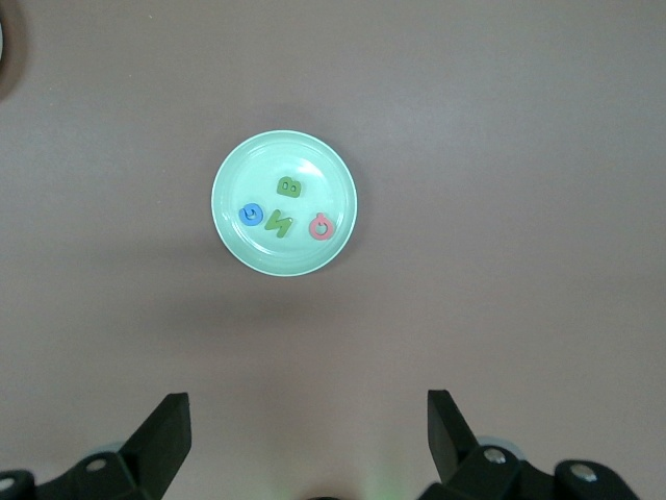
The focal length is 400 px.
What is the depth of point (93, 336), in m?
0.61
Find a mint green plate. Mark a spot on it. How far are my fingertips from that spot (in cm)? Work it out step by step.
Where the fingertips would meet: at (308, 398), depth ≈ 16.4 cm
Mint green plate: at (283, 186), depth ≈ 56.5 cm
Forward = object depth - fingertip depth = 56.5 - 16.4 = 40.1 cm
Right of the fingertips ≈ -6.2 cm
Down from the fingertips ≈ -15.0 cm
Straight-line distance = √(forward² + right² + down²) = √(40.1² + (-6.2)² + (-15.0)²) = 43.3 cm
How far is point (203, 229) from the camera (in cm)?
58.1
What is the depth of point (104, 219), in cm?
58.1
